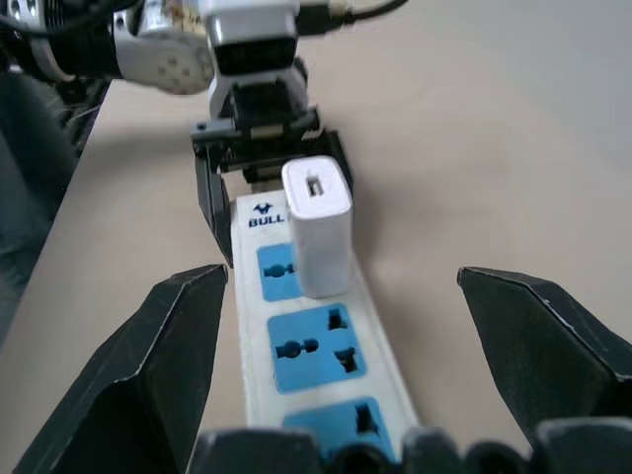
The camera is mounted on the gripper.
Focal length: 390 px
Could a parallel gripper set to 40 millimeters close around the upright white cube-shaped charger at pixel (318, 225)? Yes or no?
Yes.
Compute the depth of the upright white cube-shaped charger at pixel (318, 225) in camera coordinates. No need to be exact.
The camera is 155 millimeters from the upright white cube-shaped charger at pixel (318, 225).
What is the longest measurement of the upright white cube-shaped charger at pixel (318, 225)? No need to be exact.
I make the upright white cube-shaped charger at pixel (318, 225) about 63 millimeters.
